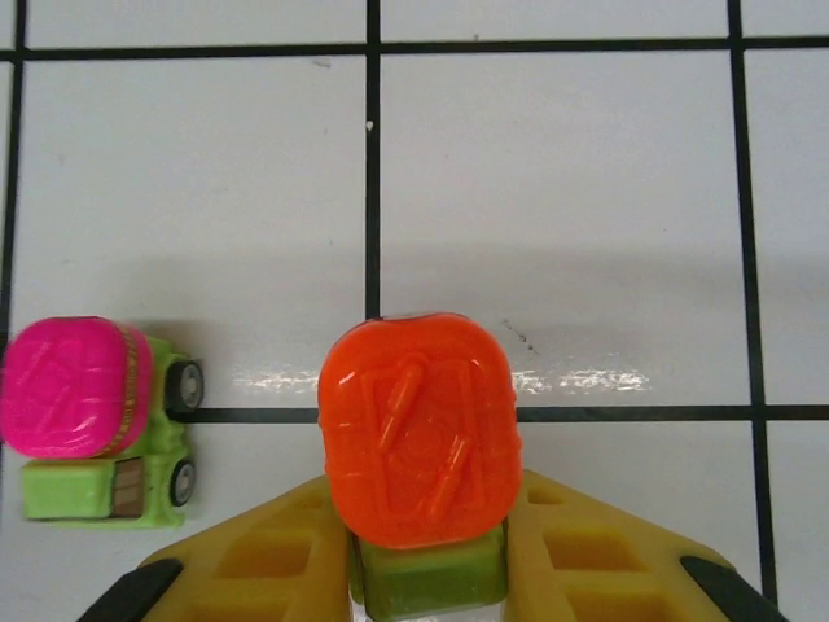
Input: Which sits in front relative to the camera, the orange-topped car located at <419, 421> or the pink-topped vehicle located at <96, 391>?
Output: the orange-topped car
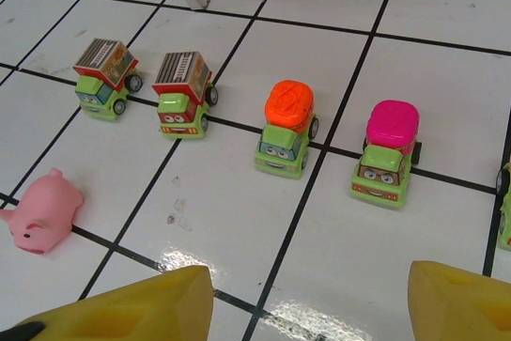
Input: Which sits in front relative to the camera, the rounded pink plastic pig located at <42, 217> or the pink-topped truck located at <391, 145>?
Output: the pink-topped truck
